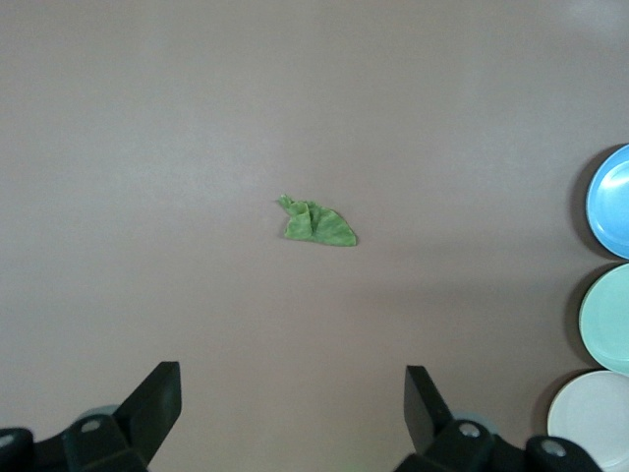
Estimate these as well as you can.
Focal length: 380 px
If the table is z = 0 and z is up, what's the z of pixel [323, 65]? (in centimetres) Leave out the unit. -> 0
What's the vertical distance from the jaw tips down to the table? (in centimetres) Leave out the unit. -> 49
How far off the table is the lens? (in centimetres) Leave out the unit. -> 65
